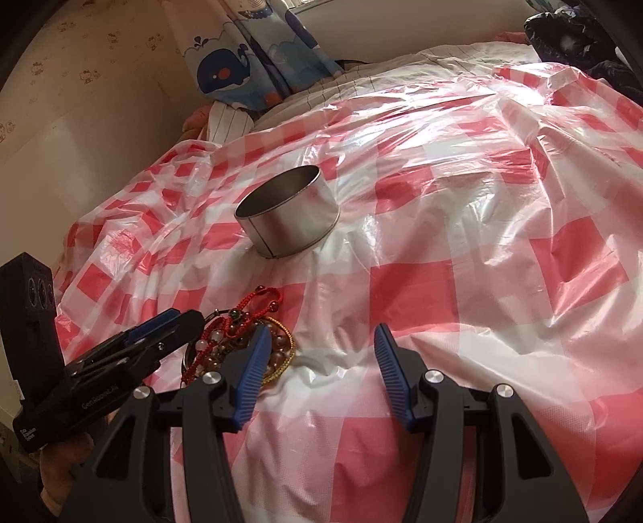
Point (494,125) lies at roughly 19.6 centimetres from the camera.
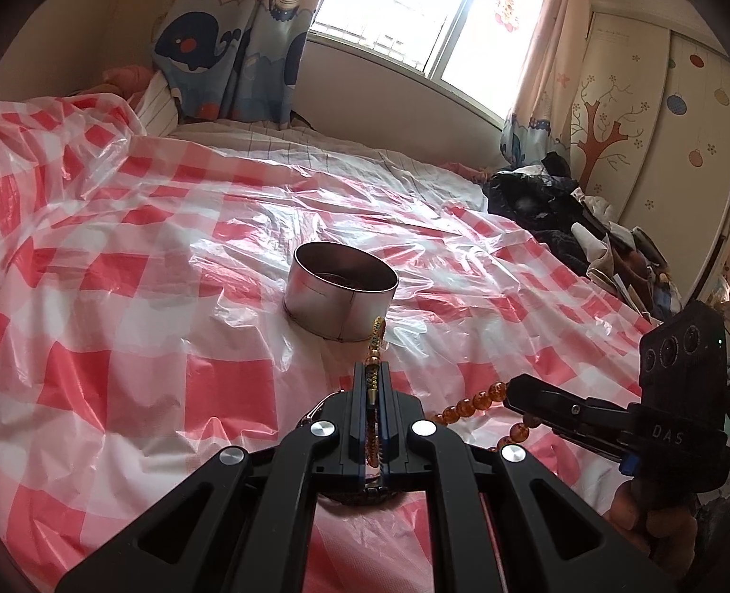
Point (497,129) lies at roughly 123.2 centimetres from the camera.
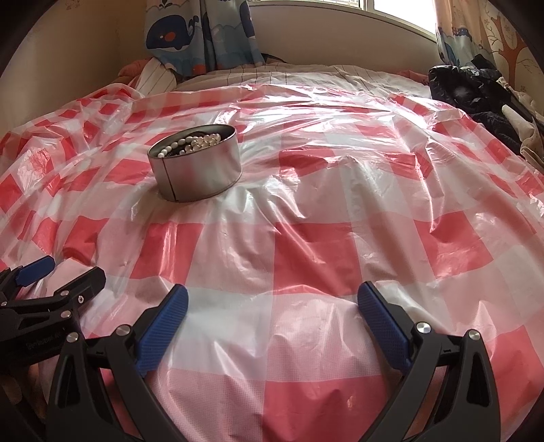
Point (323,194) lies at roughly 16.2 centimetres from the camera.
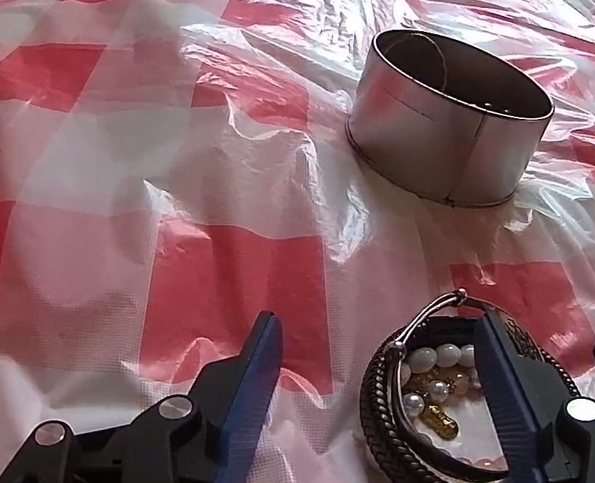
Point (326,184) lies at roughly 17.2 centimetres from the camera.
